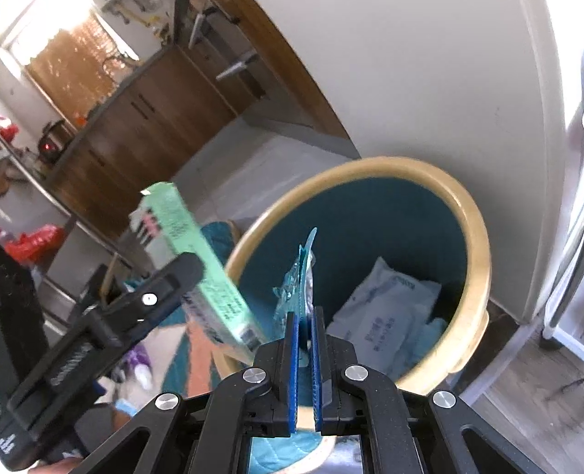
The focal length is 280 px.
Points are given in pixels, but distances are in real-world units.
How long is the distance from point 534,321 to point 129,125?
1.946m

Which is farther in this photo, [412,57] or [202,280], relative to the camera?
[412,57]

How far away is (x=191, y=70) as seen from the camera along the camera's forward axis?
1431mm

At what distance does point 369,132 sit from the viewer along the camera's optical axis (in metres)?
0.335

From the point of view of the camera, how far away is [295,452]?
17.9 centimetres

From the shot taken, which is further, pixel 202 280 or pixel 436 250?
pixel 436 250

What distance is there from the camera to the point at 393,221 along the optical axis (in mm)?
305

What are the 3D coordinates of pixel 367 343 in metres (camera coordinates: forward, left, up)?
(0.339, -0.098, -0.138)

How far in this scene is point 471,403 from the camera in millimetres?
272

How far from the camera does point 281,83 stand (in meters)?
0.717

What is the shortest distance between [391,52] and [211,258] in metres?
0.209

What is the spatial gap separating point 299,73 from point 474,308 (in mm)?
627

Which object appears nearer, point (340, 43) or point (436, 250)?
point (340, 43)

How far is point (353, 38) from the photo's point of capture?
20.6 centimetres

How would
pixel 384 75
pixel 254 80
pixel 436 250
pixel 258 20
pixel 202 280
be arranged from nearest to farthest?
pixel 202 280 < pixel 384 75 < pixel 436 250 < pixel 258 20 < pixel 254 80

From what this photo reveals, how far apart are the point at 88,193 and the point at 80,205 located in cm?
11.0

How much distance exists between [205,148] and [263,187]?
902 millimetres

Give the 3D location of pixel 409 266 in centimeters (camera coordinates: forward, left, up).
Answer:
(35.3, -15.6, -3.8)

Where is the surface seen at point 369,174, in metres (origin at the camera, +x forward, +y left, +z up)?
(0.279, -0.079, 0.065)

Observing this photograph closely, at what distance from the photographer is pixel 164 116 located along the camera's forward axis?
1502mm

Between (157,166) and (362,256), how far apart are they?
164.8 cm

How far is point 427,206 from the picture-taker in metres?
0.239

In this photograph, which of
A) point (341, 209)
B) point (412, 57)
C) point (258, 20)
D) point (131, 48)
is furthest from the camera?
point (131, 48)
